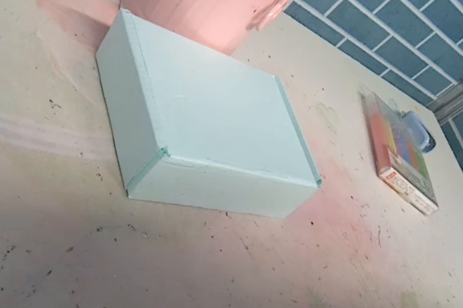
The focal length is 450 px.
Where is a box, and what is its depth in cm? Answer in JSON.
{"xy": [211, 147], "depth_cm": 28.4}
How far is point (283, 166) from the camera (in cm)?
32.9
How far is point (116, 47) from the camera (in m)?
0.294
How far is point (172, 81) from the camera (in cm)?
28.9
